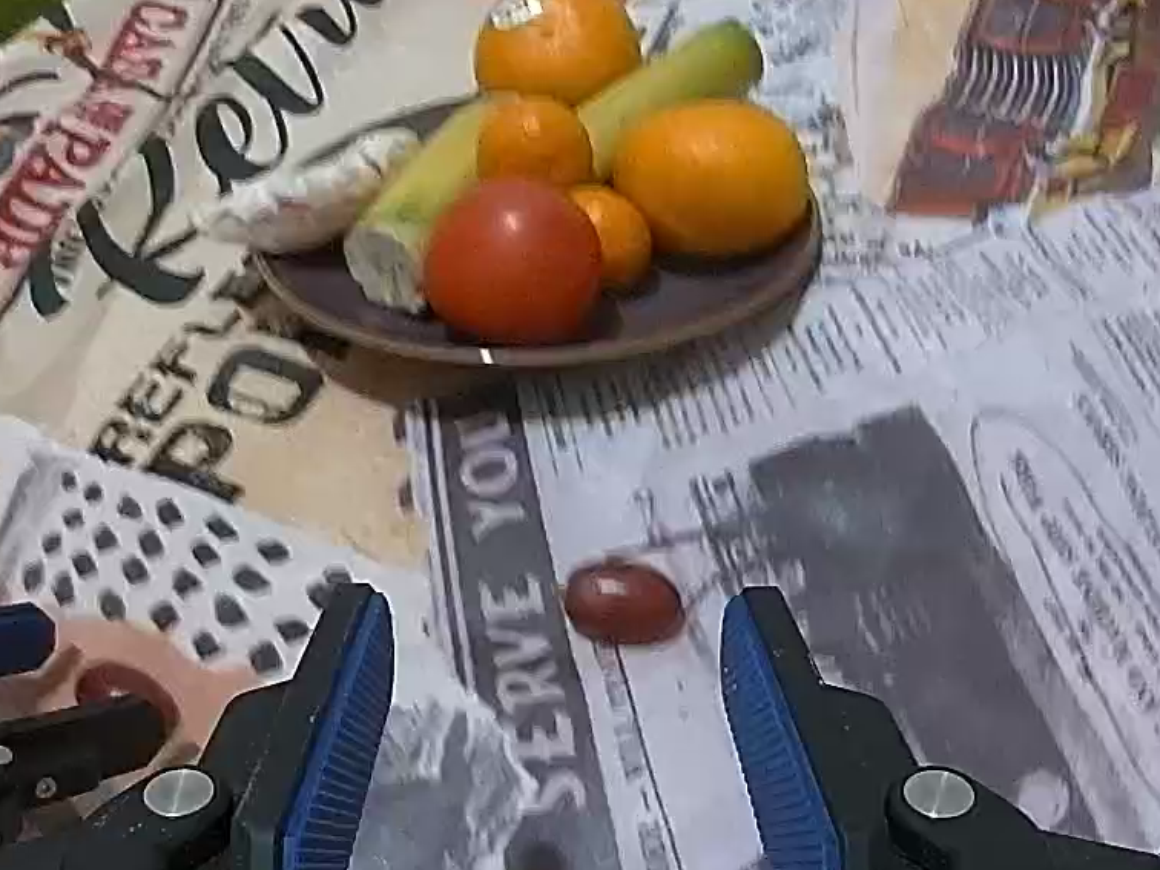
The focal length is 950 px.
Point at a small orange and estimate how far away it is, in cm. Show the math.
Location: (563, 36)
Opposite edges: (483, 27), (640, 54)
Size in the image = √((640 - 483)² + (54 - 27)²) = 159 px
Physical size ≈ 6.3 cm
Depth = focal length · physical size / size in the image = 950 · 6.3 / 159 = 37.6 cm
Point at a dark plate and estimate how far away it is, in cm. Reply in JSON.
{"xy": [657, 327], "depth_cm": 27.9}
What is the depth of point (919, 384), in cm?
26.5
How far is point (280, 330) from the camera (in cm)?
31.7
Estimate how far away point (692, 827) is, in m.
0.188
